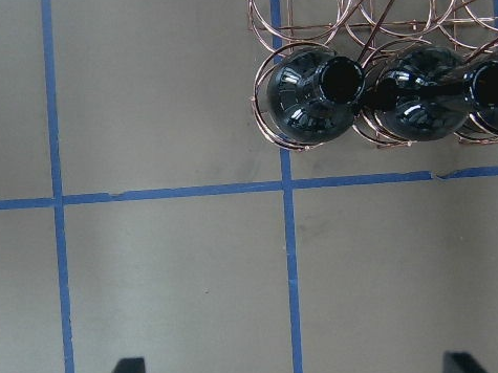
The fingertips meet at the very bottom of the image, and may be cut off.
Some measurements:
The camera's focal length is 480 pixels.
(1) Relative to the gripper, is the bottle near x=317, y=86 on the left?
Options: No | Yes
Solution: No
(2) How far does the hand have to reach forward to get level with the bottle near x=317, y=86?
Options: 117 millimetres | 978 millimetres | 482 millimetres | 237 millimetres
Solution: 117 millimetres
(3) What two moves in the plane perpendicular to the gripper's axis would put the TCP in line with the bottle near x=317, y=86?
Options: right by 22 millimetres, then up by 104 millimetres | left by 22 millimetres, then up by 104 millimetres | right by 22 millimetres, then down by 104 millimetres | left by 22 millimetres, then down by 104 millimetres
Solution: right by 22 millimetres, then up by 104 millimetres
